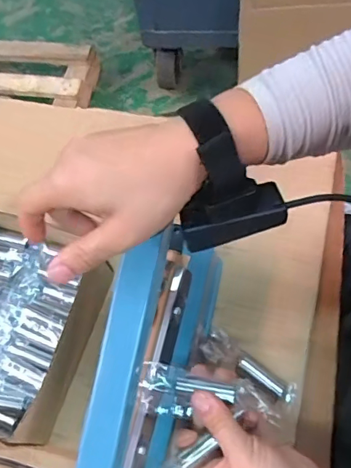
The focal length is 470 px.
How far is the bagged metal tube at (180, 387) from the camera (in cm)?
39.0
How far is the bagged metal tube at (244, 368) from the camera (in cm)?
46.7
